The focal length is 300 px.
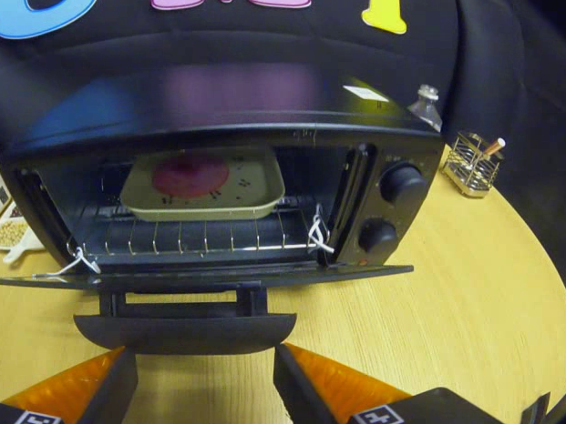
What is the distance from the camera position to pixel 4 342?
17.8 cm

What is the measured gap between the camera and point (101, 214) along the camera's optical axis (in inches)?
11.13

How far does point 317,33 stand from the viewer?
605 millimetres

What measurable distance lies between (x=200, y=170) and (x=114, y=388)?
0.274 meters

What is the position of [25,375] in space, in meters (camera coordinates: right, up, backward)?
(-0.232, -0.182, -0.161)

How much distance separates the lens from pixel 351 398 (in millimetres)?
90

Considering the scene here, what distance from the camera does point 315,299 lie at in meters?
0.294

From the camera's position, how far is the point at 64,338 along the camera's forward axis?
206 millimetres

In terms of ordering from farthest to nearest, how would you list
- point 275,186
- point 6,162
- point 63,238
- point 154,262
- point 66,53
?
point 66,53 > point 275,186 > point 154,262 > point 63,238 > point 6,162

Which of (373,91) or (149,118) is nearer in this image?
(149,118)

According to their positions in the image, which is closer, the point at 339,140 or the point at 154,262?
the point at 339,140

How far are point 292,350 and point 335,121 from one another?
0.158m

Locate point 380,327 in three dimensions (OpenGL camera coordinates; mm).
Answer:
(107, -129, -275)

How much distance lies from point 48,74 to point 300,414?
778mm

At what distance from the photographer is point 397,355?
0.817ft

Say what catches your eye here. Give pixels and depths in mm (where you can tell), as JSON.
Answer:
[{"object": "cream rectangular tray", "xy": [257, 184], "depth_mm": 315}, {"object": "wire holder", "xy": [473, 163]}, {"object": "pale wood-grain table", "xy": [475, 321]}, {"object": "toaster oven door", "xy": [199, 277]}]

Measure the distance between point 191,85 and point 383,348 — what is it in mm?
332

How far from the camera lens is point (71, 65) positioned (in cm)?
46.3
